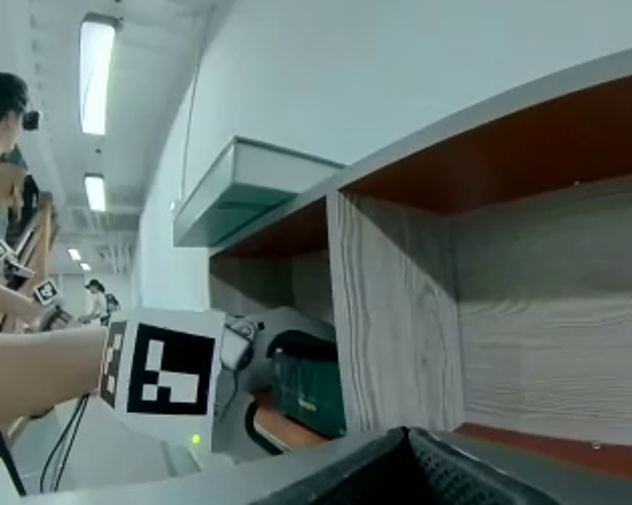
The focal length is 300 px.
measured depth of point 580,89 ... 0.080 meters.
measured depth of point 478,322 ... 0.242 meters.
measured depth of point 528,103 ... 0.098 meters.
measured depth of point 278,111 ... 0.630 meters.
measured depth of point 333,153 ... 0.448 meters.
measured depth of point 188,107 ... 1.655 meters.
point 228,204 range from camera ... 0.266 meters.
